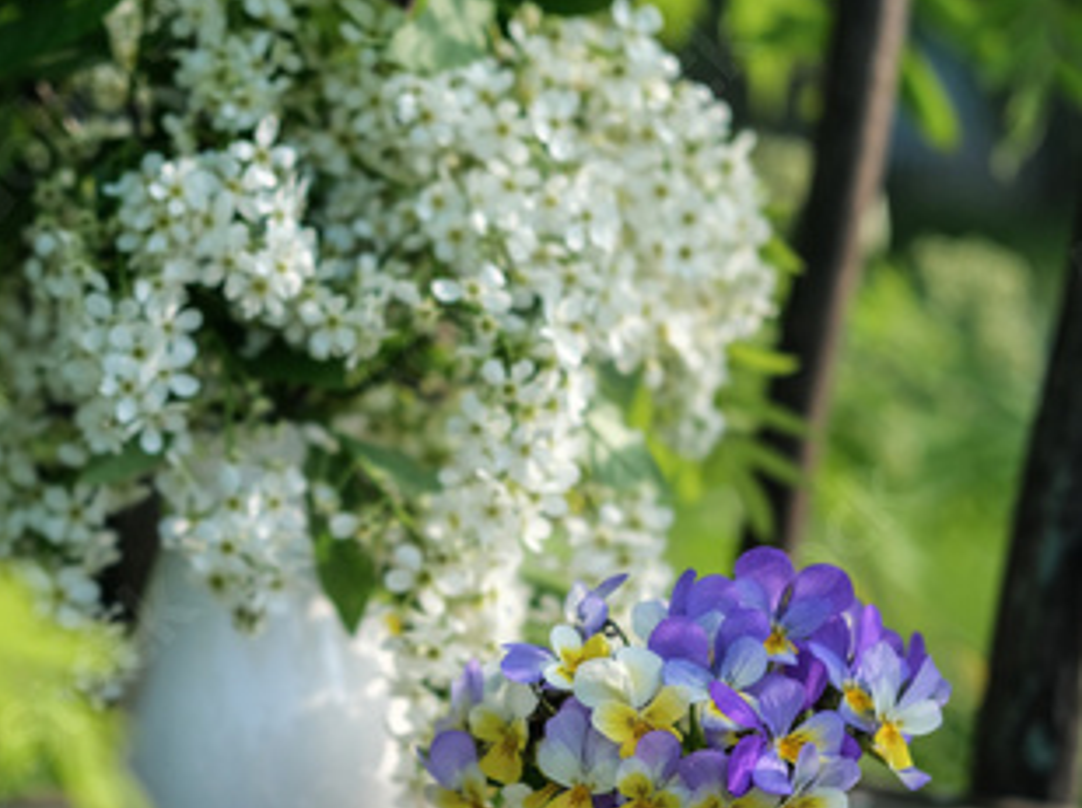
**Question:** Say which is nearer to the lens: the white flower cluster seen at (330, 292) or the violet flower bouquet seen at (684, 718).
1. the violet flower bouquet
2. the white flower cluster
**Answer:** 1

**Question:** The spot at (1034, 40) is it farther from camera than the spot at (569, 802)?
1. Yes
2. No
**Answer:** 1

**Question:** How far does the camera sit from the tall white vase seen at (260, 764)?
1. 0.38 metres
2. 0.18 metres
3. 1.71 metres
4. 0.80 metres
**Answer:** 4

**Question:** Estimate how far from the lens the spot at (264, 494) is.
1. 1.38 metres
2. 0.76 metres
**Answer:** 2

**Question:** Give the 3D distance separating the spot at (1034, 40) and the spot at (264, 494).
1. 0.10 metres
2. 0.04 metres
3. 0.21 metres
4. 0.46 metres
**Answer:** 4

**Question:** Tell me the distance from the viewpoint to the spot at (845, 71).
1. 1.04 metres
2. 1.92 metres
**Answer:** 1

